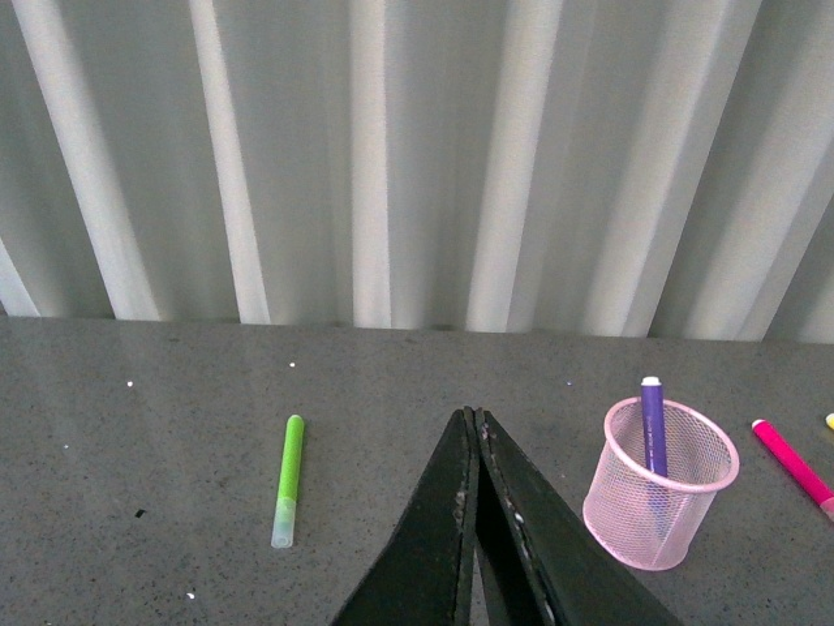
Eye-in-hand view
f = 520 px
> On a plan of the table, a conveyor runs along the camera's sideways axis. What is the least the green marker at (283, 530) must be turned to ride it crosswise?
~8°
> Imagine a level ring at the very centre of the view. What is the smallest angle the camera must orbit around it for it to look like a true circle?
~61°
